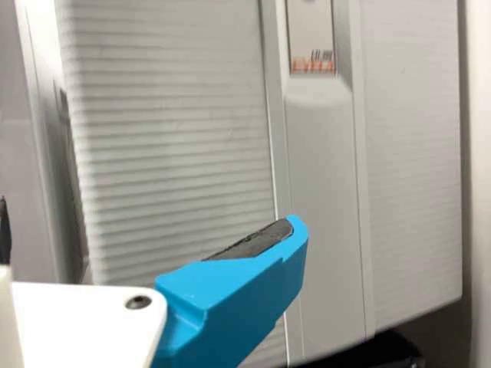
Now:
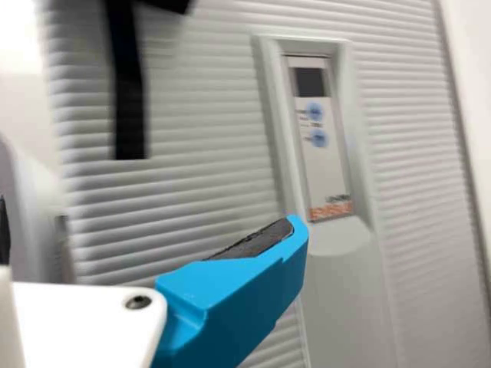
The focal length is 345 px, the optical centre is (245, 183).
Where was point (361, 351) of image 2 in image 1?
[328, 200]
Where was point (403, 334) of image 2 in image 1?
[371, 195]
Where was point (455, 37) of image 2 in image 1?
out of view
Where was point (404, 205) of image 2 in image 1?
[389, 74]
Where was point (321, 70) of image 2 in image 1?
out of view
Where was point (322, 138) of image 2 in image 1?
out of view
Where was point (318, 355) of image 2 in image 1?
[286, 194]
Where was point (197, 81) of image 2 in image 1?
out of view
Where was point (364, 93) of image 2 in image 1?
out of view
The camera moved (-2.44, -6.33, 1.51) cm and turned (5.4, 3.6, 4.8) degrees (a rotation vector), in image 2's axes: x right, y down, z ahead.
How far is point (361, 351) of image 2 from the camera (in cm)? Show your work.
Same point in image 1: (328, 200)
Lens distortion: small
With the camera's turn undone = (328, 200) rotated by (-5.4, -3.6, -4.8) degrees = (308, 226)
Shift in y = 226 - 351 = -125 px
Pixels from centre = 226 - 183 = 43 px
Depth = (focal length * move down - pixels from centre * move ahead) / shift = (345 * (-6.33) - 43 * 1.51) / (-125) = (-2183.85 - 64.93) / (-125) = -2248.78 / (-125) = 18.0 cm
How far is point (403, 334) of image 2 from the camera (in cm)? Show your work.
Same point in image 1: (371, 195)
Lens distortion: small
With the camera's turn undone = (371, 195) rotated by (-5.4, -3.6, -4.8) degrees = (350, 218)
Shift in y = 218 - 334 = -116 px
Pixels from centre = 218 - 183 = 35 px
Depth = (focal length * move down - pixels from centre * move ahead) / shift = (345 * (-6.33) - 35 * 1.51) / (-116) = (-2183.85 - 52.85) / (-116) = -2236.7 / (-116) = 19.3 cm
